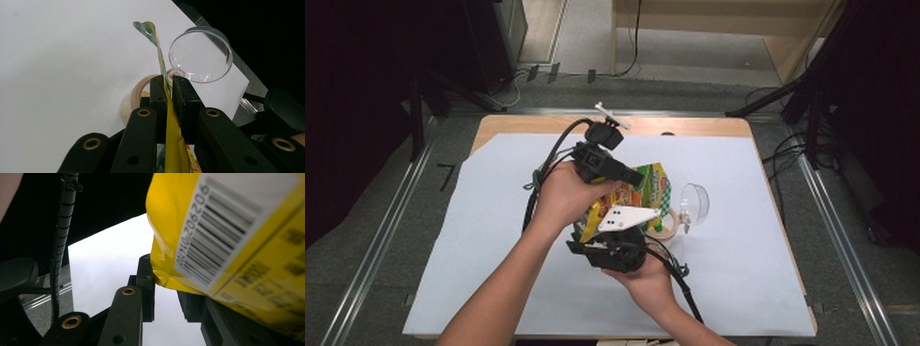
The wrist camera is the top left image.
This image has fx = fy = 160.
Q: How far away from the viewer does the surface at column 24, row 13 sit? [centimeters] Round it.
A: 27 centimeters
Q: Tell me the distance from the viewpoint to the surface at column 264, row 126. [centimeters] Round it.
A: 43 centimeters
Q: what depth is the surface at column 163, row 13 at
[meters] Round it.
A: 0.40 meters
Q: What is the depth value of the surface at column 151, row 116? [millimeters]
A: 73 millimeters
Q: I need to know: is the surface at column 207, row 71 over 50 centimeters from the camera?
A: no
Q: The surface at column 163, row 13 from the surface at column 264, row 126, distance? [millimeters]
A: 412 millimeters
